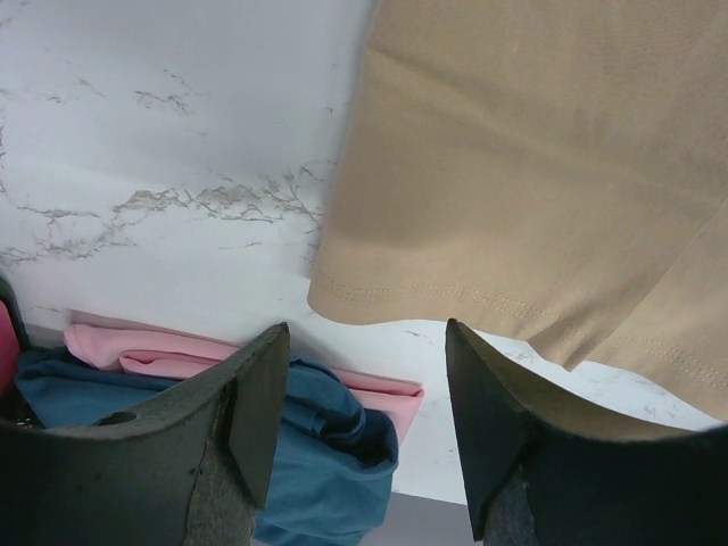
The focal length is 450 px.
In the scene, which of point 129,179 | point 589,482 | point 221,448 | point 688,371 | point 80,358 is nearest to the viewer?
point 589,482

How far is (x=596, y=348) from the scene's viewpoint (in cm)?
22.4

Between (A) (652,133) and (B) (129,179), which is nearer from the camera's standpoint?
(A) (652,133)

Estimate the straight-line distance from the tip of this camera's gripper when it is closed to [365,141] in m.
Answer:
0.070

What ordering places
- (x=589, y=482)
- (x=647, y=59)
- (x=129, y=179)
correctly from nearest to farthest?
1. (x=589, y=482)
2. (x=647, y=59)
3. (x=129, y=179)

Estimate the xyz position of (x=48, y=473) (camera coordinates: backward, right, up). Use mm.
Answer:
(-43, -32, -20)

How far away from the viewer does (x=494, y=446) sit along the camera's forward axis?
9.0 cm

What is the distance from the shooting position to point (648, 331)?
0.214 metres

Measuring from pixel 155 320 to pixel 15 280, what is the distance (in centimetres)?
7.4

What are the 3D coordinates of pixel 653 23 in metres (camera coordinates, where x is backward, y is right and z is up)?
(-0.132, 0.085, 0.075)

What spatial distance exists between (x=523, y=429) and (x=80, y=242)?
0.722 feet

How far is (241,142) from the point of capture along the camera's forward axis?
17.0cm

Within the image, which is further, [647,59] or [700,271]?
[700,271]

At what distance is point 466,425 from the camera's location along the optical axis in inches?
4.52

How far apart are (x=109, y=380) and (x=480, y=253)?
8.35 inches

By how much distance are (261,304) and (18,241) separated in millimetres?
120

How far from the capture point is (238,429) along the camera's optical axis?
92 millimetres

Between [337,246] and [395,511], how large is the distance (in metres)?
0.320

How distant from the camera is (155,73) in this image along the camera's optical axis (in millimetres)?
155

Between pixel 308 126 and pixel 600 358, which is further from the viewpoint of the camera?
pixel 600 358

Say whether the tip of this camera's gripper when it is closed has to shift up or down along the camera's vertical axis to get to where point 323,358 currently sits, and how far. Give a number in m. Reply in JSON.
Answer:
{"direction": "down", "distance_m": 0.030}

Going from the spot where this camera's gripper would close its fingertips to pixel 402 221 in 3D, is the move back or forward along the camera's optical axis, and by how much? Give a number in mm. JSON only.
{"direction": "forward", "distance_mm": 39}

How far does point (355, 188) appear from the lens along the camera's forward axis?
0.179 meters

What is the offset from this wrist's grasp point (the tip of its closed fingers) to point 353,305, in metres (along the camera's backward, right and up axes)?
(-0.044, -0.006, 0.005)

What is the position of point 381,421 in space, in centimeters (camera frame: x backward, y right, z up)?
(-26.1, 0.7, -8.6)

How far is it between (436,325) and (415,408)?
0.065 metres

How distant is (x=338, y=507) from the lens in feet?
1.011
